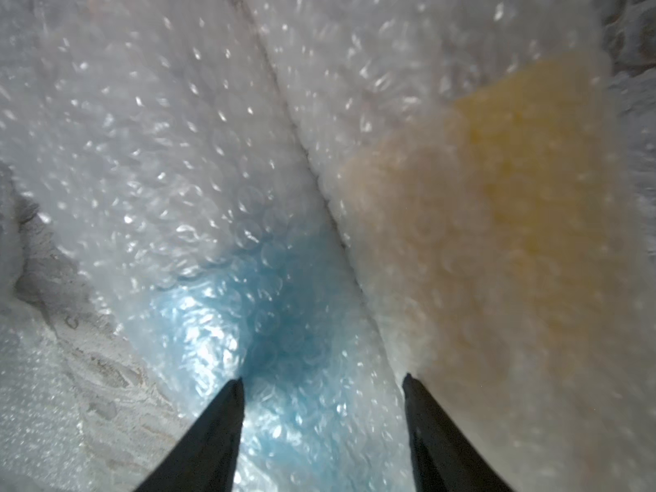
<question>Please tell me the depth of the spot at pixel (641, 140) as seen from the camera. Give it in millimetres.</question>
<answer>Approximately 127 millimetres</answer>
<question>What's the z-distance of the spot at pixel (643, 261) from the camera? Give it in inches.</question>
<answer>Approximately 5.3 inches</answer>
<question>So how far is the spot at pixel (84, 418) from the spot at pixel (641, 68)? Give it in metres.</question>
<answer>Approximately 0.435 metres</answer>
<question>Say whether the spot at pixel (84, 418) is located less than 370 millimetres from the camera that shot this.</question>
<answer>Yes</answer>
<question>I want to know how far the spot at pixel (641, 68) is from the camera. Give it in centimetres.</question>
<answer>Approximately 12.3 centimetres</answer>
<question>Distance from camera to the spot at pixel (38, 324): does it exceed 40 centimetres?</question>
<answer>No</answer>
